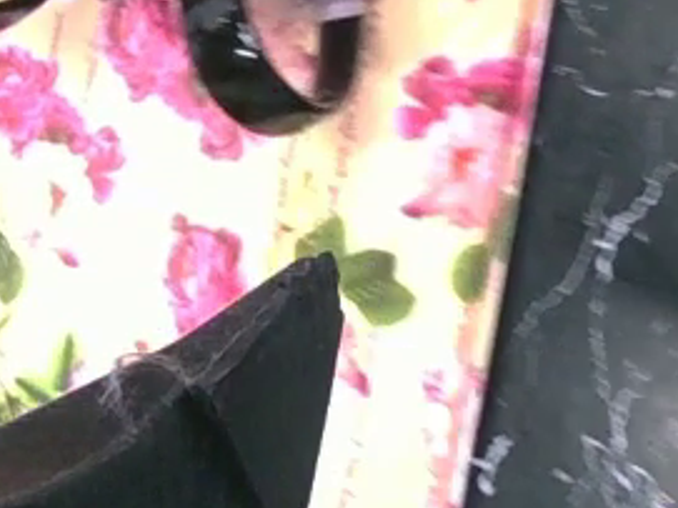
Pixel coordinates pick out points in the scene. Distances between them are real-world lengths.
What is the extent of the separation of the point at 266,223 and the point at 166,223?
1.23 inches

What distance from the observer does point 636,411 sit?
26.8 centimetres

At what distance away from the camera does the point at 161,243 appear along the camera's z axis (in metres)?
0.321

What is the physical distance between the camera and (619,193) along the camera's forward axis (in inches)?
10.49

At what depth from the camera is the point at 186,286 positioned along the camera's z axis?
0.318 metres

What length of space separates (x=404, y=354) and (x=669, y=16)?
11.1 cm

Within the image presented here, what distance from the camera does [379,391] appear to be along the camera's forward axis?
295 millimetres

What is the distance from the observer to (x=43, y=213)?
33.8 centimetres

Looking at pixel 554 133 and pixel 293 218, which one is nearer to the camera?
pixel 554 133

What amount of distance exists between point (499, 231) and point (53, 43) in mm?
147

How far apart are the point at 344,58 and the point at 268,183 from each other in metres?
0.052

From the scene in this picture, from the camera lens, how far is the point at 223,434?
103 mm

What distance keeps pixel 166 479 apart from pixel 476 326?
0.198 meters

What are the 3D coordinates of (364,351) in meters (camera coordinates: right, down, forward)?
(0.008, 0.026, 0.296)

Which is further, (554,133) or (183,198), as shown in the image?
(183,198)

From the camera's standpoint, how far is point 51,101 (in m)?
0.334

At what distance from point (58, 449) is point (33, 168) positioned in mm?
261

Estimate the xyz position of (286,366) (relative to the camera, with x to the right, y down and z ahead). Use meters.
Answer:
(-0.005, 0.012, 0.125)

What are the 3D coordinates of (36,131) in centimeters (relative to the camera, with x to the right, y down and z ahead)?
(-8.6, -3.7, 33.8)

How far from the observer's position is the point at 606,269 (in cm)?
26.9
